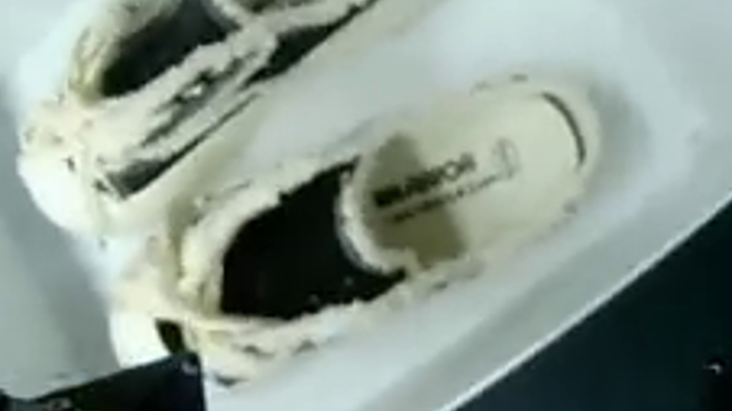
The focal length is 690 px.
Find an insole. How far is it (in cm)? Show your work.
Position in the image: (471, 182)
Edge pixels: (450, 121), (499, 241)
Size in the image = √((499 - 450)² + (241 - 121)²) = 130 px
Actual size ≈ 5.8 cm
Distance = focal length × actual size / size in the image = 690 × 5.8 / 130 = 30.8 cm
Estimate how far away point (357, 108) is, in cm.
34.6
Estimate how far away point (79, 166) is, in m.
0.30
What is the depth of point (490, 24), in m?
0.34
